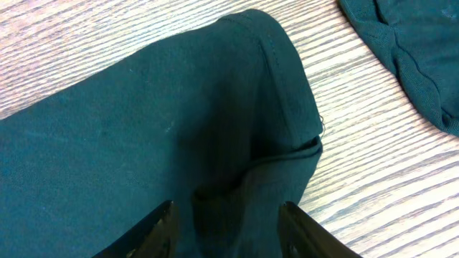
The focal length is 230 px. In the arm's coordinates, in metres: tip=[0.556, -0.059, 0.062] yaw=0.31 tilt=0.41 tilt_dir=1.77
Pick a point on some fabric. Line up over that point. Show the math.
Fabric: at (407, 29)
Where the gripper would land: (223, 181)
Error right in the image ~ 0.120 m
Error up in the image ~ 0.099 m
Image right, in the arm's axes = (cos(yaw), sin(yaw)) = (cos(0.31), sin(0.31)) = (0.952, 0.305)
Image up, in the arm's axes = (-sin(yaw), cos(yaw)) = (-0.305, 0.952)
Move = error right * image right + error up * image up = 0.120 * (0.952, 0.305) + 0.099 * (-0.305, 0.952) = (0.084, 0.131) m
New position = tip + move = (0.556, -0.059) + (0.084, 0.131) = (0.640, 0.072) m
Distance to move = sqrt(0.084**2 + 0.131**2) = 0.156 m
Lined up to begin with (within 0.02 m)? 0.156 >= 0.02, so no
